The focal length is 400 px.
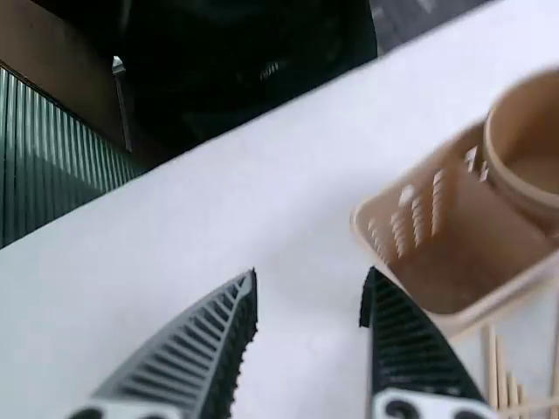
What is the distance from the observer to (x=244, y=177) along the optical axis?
0.420 m

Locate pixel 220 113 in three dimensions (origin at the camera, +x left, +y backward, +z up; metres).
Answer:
(0.103, -0.811, 0.188)

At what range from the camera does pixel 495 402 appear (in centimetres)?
28.1

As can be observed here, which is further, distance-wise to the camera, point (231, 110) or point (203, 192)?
point (231, 110)

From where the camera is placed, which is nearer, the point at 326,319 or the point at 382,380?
the point at 382,380

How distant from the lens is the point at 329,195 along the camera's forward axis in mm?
382

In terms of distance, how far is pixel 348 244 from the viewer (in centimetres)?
35.1

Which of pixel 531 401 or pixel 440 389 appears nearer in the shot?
pixel 440 389

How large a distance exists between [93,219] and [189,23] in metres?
0.357

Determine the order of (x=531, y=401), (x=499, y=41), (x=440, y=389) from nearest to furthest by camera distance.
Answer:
(x=440, y=389) < (x=531, y=401) < (x=499, y=41)

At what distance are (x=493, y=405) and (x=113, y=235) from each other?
379mm

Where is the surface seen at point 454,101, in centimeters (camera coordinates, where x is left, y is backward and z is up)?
(-17.8, -38.6, 10.0)

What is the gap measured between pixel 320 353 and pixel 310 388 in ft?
0.091

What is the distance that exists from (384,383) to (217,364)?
38 mm

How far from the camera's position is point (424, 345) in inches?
3.78

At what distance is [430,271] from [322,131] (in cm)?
17.8

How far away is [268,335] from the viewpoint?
1.123 feet

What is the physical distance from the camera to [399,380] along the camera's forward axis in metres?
0.086

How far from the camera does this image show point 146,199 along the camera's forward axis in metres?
0.440

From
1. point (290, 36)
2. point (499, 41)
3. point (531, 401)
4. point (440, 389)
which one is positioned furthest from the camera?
point (290, 36)

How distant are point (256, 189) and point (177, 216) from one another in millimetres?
89

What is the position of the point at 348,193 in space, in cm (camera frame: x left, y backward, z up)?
(-7.4, -37.9, 1.1)

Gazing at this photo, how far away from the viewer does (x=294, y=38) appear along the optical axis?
70.5cm
